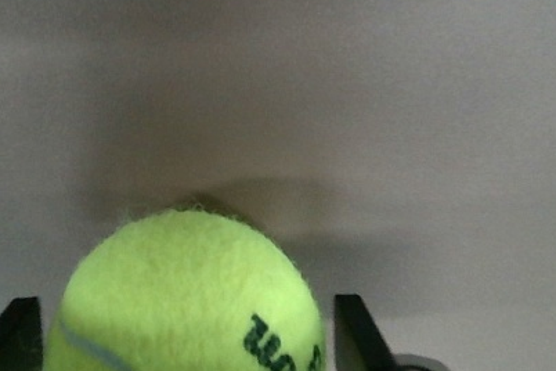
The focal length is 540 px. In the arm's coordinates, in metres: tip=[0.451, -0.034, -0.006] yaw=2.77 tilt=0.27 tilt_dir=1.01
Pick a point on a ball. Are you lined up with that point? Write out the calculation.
Ball: at (187, 331)
Spot straight below the gripper: (188, 306)
Gap right in the image ≈ 0.006 m
Gap up in the image ≈ 0.035 m (as if seen from straight overhead; perspective puts the point's pixel below the landing spot)
Image right, in the arm's axes = (cos(yaw), sin(yaw)) = (cos(2.77), sin(2.77)) = (-0.932, 0.363)
Image up, in the arm's axes = (-sin(yaw), cos(yaw)) = (-0.363, -0.932)
Move = gap right · image right + gap up · image up = 0.006 · (-0.932, 0.363) + 0.035 · (-0.363, -0.932) = (-0.018, -0.030) m
Goal = tip + move = (0.451, -0.034) + (-0.018, -0.030) = (0.433, -0.064) m
Distance to move = √((-0.018)² + (-0.030)²) = 0.035 m
Lined up (within 0.02 m)? 0.035 ≥ 0.02, so no
